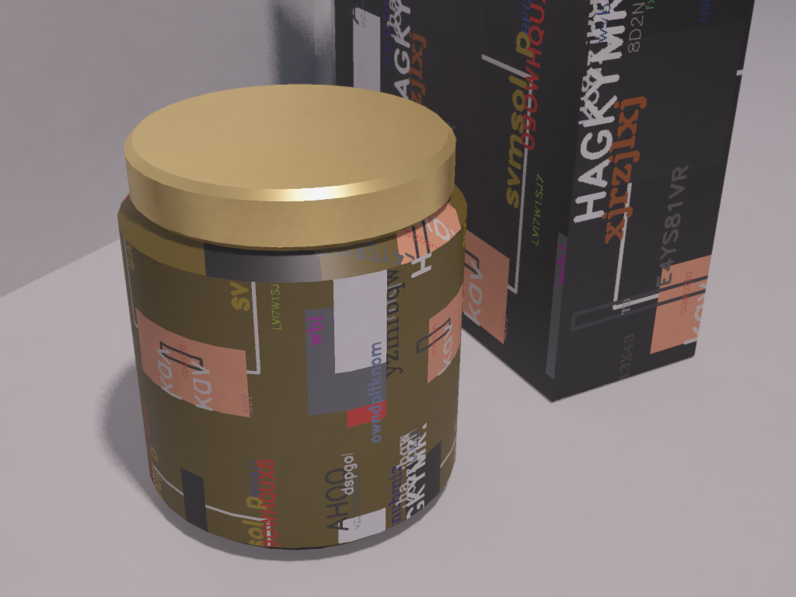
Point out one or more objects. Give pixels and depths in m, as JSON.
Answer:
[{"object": "jar", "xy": [295, 309], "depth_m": 0.234}]

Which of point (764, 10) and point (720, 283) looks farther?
point (764, 10)

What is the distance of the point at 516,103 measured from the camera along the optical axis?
0.317 meters

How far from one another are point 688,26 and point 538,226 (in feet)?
0.237

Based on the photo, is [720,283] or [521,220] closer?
[521,220]

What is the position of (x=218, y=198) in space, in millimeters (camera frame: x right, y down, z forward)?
(-39, -22, 227)

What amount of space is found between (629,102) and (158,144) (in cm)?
13.4

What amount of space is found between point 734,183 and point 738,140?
0.218ft

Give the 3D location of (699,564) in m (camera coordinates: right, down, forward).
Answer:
(0.079, 0.069, 0.272)

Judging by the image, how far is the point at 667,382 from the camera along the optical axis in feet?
1.146

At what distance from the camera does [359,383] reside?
24.8 cm

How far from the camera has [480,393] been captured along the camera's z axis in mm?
342

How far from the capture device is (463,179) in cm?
35.5

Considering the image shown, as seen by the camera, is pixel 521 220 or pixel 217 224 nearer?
pixel 217 224

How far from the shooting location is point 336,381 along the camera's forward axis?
245 millimetres

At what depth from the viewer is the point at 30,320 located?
381 millimetres

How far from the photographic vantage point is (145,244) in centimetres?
24.4

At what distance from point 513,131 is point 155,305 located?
131 millimetres
